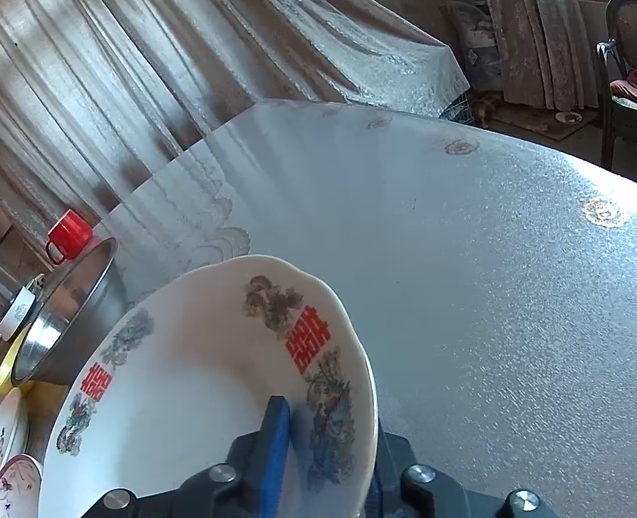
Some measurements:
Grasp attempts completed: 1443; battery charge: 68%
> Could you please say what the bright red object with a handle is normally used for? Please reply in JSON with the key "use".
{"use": "holding drinks"}
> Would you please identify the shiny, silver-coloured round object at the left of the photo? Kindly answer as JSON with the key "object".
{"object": "metal bowl"}
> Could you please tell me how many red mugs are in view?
One red mug
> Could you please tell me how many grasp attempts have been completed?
1443 grasp attempts
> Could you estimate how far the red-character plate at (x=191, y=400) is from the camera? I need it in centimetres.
I'd say 15.5 cm.
